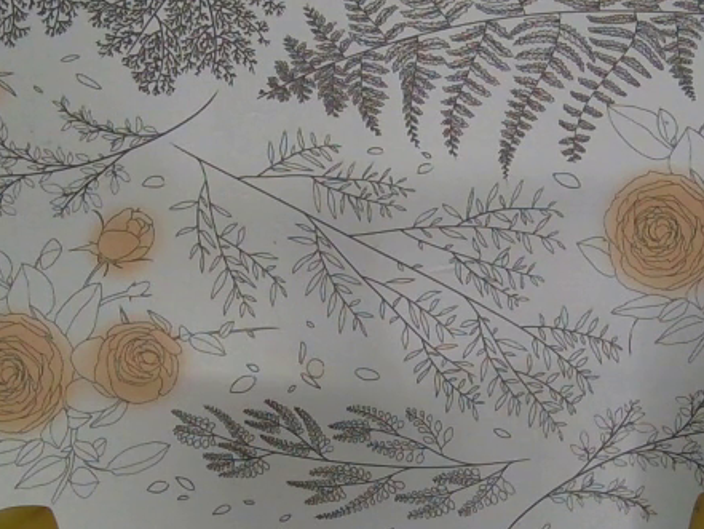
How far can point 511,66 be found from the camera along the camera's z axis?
0.207m

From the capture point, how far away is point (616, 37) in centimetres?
20.8

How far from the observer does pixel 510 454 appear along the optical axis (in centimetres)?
19.6

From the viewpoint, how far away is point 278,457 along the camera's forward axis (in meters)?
0.196

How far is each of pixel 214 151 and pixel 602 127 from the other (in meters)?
0.127

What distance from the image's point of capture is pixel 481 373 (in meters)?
0.198

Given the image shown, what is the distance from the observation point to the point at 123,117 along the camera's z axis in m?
0.204

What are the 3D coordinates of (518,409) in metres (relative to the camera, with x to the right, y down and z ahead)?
(0.054, 0.047, 0.197)

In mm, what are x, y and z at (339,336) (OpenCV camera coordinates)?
(-4, 23, 199)

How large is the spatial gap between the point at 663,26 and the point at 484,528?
0.573 feet

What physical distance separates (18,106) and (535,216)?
171 millimetres

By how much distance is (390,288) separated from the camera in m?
0.200

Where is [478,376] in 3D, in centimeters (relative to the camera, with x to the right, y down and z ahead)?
(4.1, 3.6, 19.8)

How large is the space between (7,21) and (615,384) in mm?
230

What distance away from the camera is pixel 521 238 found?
0.202 m

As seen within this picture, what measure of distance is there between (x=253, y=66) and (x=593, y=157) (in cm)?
11.5

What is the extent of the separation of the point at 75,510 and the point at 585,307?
0.578 ft

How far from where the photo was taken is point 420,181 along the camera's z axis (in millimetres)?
203
